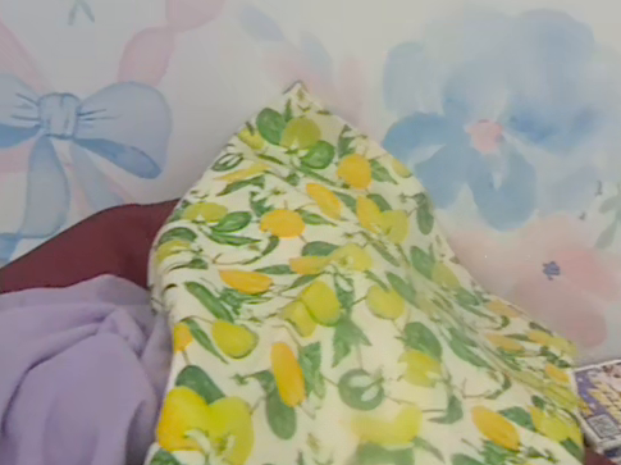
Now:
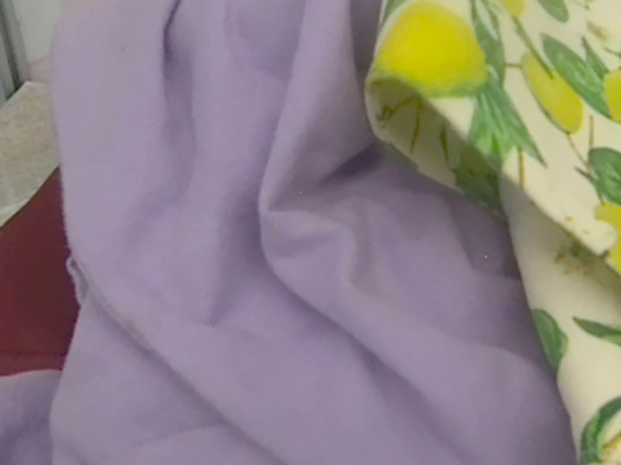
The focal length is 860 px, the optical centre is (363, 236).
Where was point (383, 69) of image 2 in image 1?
out of view
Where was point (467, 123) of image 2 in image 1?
out of view
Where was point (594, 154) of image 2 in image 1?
out of view
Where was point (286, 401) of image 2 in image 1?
out of view
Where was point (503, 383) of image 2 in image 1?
out of view
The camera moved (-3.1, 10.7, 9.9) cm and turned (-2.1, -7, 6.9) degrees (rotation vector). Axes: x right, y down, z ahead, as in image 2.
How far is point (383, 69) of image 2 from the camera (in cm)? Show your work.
In image 1: out of view, so can't triangulate
Depth by eye ≈ 15.4 cm
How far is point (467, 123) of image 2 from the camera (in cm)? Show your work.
In image 1: out of view, so can't triangulate
Depth by eye ≈ 15.2 cm
